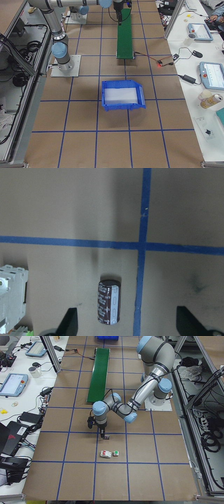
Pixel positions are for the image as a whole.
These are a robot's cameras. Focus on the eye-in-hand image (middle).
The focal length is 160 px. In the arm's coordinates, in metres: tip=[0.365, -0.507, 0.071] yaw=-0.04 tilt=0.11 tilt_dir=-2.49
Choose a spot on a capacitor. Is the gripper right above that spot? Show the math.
Capacitor: at (109, 301)
Going straight down, the gripper lands at: (126, 285)
Offset right in the picture ≈ -0.021 m
Offset up in the picture ≈ -0.009 m
Picture right, in the arm's axes = (cos(yaw), sin(yaw)) = (cos(-0.04), sin(-0.04)) = (0.999, -0.040)
Picture up, in the arm's axes = (-sin(yaw), cos(yaw)) = (0.040, 0.999)
Move = offset right × picture right + offset up × picture up = -0.021 × (0.999, -0.040) + (-0.009) × (0.040, 0.999) = (-0.021, -0.008) m
New position = tip + move = (0.365, -0.507) + (-0.021, -0.008) = (0.344, -0.515) m
Distance to move = √((-0.021)² + (-0.008)²) = 0.022 m
Lined up (within 0.02 m)? 0.022 ≥ 0.02, so no
